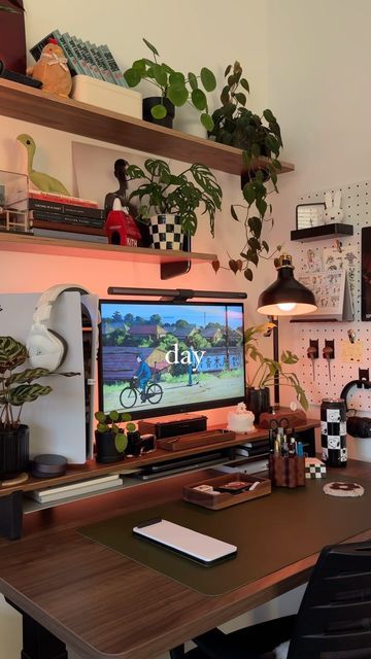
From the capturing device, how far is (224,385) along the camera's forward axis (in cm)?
197

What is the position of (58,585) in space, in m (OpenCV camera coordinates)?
(-0.24, 0.48, 1.06)

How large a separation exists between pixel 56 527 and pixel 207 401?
0.70 metres

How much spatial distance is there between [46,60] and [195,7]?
90 centimetres

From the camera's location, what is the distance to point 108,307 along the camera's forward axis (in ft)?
5.38

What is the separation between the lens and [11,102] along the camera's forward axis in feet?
4.93

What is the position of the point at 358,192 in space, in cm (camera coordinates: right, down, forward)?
(64, -51, 210)

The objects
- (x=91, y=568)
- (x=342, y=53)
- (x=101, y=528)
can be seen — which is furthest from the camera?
(x=342, y=53)

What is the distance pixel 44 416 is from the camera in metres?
1.43

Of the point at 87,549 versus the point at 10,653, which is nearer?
the point at 87,549

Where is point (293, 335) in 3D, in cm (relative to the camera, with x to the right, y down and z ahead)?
(44, 2, 235)

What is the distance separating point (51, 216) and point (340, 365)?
4.07ft

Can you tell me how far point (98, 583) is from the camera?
1.07 metres

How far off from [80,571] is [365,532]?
65 cm

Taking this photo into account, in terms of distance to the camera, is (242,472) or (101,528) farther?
(242,472)

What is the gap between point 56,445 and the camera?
4.69 ft

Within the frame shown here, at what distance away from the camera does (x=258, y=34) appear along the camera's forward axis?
7.85ft

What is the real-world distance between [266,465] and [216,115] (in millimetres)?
1261

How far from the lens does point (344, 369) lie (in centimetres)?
215

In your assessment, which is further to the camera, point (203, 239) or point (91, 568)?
point (203, 239)

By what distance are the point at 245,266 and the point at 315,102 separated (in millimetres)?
696

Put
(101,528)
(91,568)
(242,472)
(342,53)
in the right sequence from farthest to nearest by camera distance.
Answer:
(342,53) → (242,472) → (101,528) → (91,568)

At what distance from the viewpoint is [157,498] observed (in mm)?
1614
